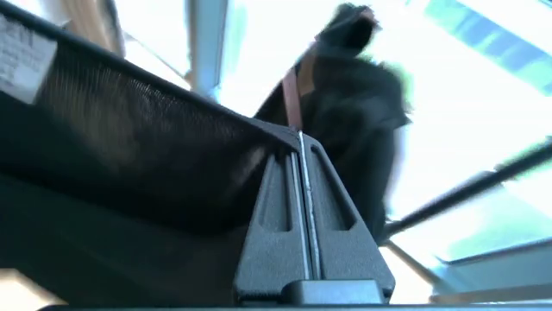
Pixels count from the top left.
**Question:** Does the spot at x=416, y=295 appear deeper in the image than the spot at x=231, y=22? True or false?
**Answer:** True

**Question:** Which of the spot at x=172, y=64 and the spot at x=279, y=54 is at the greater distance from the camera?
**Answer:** spot at x=172, y=64

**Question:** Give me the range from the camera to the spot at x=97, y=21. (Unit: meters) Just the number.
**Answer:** 1.142

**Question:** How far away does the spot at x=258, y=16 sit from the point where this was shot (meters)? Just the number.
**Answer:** 1.035

